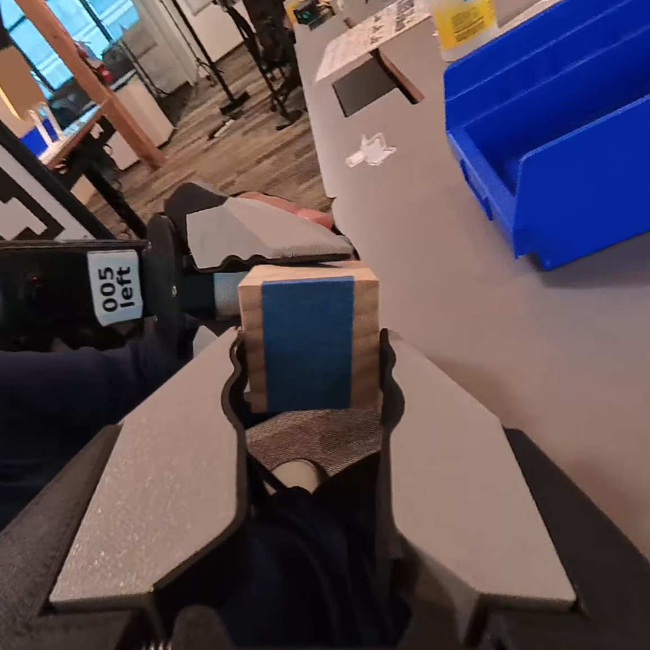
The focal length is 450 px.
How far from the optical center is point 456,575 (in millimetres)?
62

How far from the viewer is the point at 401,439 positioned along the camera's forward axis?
0.090 metres

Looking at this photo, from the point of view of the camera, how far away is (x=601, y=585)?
0.061 m

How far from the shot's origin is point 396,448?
0.087m

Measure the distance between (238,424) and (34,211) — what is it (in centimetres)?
78.0

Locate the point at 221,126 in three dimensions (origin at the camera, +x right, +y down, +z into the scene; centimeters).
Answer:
(-108.8, -204.4, 498.2)

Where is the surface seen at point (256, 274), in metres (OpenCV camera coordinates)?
(-0.020, -0.014, 0.136)

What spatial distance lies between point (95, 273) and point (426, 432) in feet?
0.690

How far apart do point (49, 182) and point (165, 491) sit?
0.807 metres

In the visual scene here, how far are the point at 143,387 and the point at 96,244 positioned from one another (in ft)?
0.753

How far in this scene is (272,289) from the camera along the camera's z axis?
12.3 cm

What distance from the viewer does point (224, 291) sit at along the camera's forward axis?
236mm

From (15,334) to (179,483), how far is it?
0.182m

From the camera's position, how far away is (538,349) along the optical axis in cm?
30.4

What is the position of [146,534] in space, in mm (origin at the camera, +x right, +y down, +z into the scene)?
(-28, 33, 67)

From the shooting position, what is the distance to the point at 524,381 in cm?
29.1

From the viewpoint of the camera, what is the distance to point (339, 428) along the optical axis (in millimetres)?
1357

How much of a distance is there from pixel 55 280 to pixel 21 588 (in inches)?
7.71
